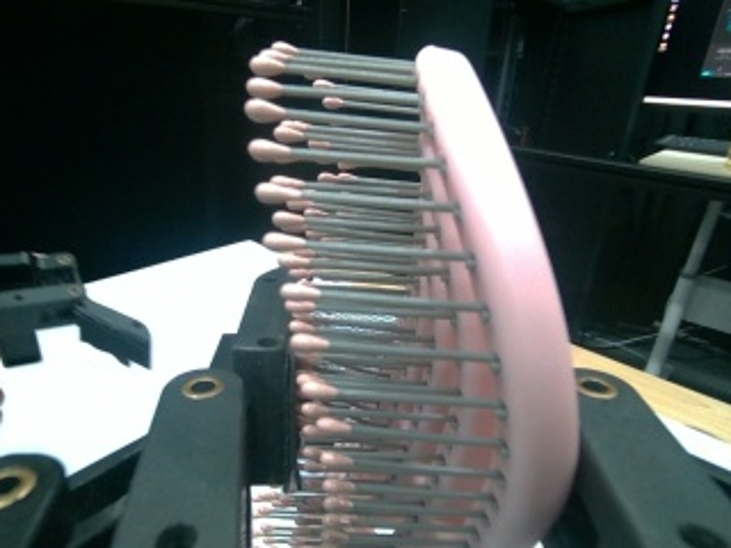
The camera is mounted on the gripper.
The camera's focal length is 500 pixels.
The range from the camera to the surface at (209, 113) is 1273 millimetres.
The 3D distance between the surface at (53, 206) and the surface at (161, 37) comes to 462 millimetres.
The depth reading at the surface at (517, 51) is 1834 millimetres.
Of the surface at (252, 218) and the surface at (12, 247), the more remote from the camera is the surface at (252, 218).
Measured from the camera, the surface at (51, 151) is 1014 millimetres away.
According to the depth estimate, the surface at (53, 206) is 1050 millimetres from the camera.
